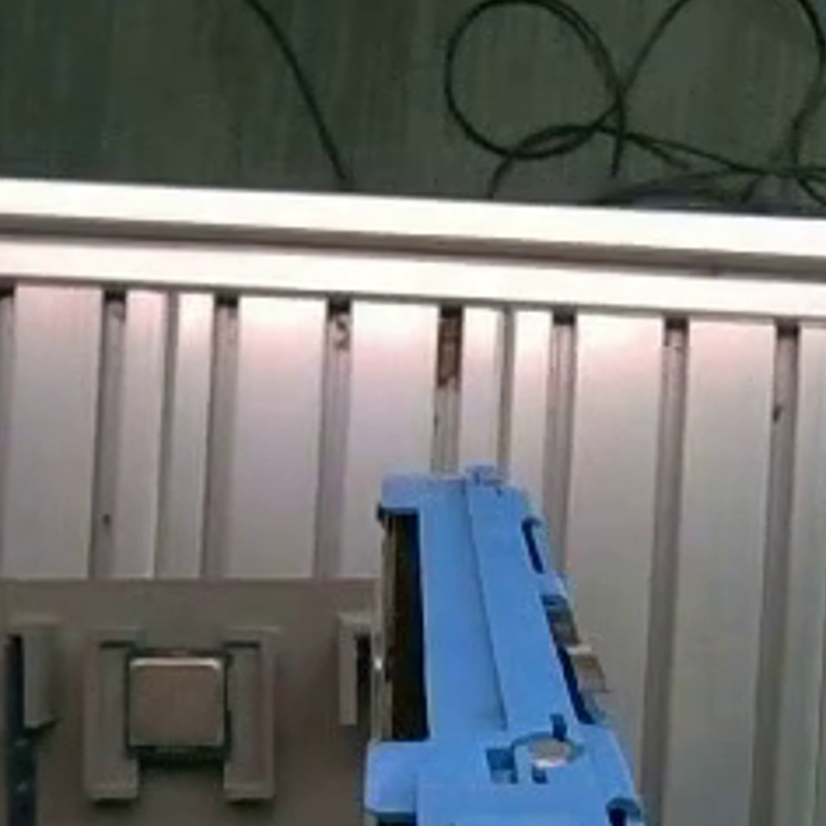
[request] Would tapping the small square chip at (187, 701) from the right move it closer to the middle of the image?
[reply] no
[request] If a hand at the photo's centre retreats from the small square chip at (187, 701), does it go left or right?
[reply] right
